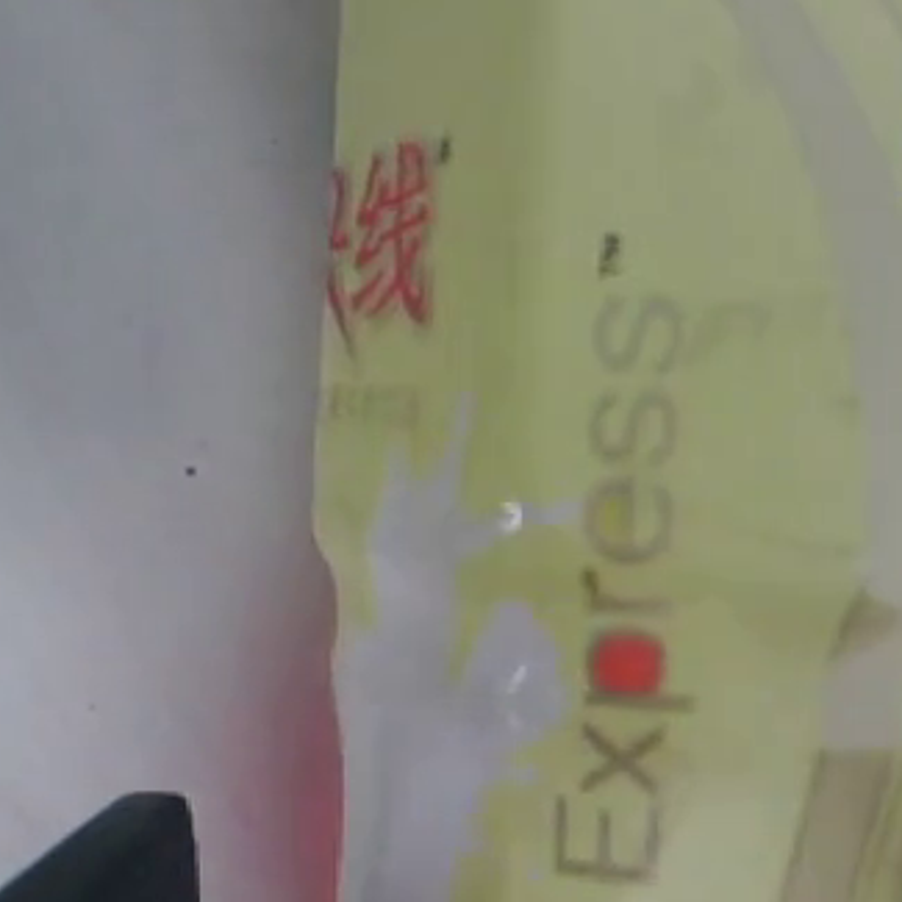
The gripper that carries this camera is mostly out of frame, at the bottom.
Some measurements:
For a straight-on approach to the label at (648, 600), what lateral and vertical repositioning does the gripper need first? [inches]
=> right by 0.2 inches, up by 1.2 inches
